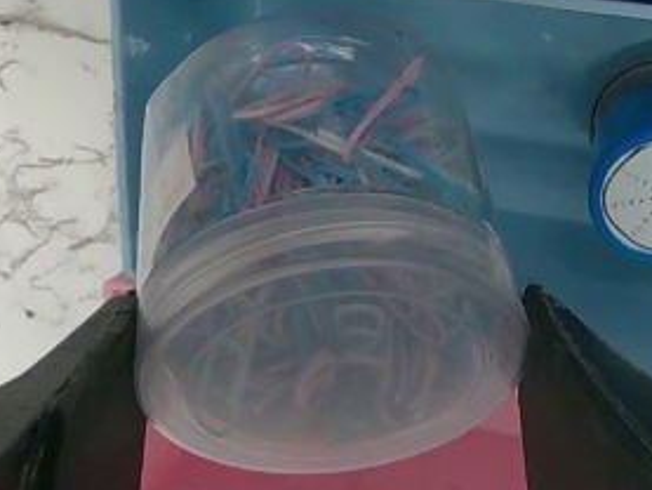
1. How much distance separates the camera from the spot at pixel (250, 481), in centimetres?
26.0 cm, roughly.
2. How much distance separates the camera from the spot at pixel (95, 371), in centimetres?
11.0 cm, roughly.
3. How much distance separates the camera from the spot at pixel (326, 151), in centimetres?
13.0 cm, roughly.
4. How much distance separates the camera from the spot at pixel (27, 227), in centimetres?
30.9 cm, roughly.
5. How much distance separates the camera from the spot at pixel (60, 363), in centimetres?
11.3 cm, roughly.
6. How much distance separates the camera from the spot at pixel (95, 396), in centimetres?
10.8 cm, roughly.
